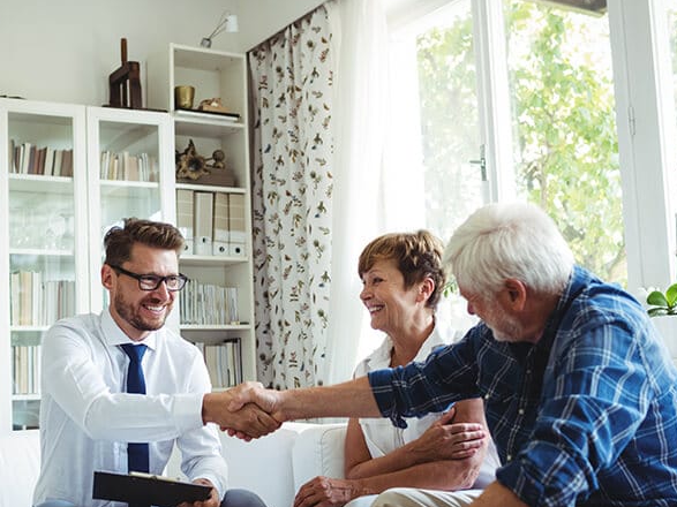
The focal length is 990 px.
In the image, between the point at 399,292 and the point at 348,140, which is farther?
the point at 348,140

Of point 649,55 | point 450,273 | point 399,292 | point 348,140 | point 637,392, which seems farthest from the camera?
point 348,140

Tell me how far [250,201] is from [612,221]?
2.16m

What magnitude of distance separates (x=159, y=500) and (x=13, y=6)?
343 centimetres

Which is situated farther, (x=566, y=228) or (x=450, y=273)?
(x=566, y=228)

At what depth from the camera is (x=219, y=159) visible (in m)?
4.96

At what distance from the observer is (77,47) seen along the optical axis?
4870mm

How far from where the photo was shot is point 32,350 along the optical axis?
4287 mm

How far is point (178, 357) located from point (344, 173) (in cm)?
178

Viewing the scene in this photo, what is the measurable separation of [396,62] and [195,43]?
4.17ft

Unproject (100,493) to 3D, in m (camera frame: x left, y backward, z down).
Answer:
(0.48, -1.97, 0.48)

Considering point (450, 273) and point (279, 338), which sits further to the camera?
point (279, 338)

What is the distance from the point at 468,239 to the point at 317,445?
1.26 m

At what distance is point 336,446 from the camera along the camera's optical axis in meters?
2.84

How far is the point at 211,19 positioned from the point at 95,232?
4.82ft

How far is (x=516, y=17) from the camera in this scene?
3.84 m

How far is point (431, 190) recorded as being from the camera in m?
4.30

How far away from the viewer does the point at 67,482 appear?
92.2 inches

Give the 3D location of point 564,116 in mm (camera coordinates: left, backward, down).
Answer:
(-821, -3591, -496)

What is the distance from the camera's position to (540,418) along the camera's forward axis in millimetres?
1534

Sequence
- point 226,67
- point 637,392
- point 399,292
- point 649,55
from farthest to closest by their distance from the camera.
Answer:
point 226,67, point 649,55, point 399,292, point 637,392

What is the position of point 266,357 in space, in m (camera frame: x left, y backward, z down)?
(0.36, -4.95, 0.53)

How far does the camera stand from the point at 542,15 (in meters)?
3.70
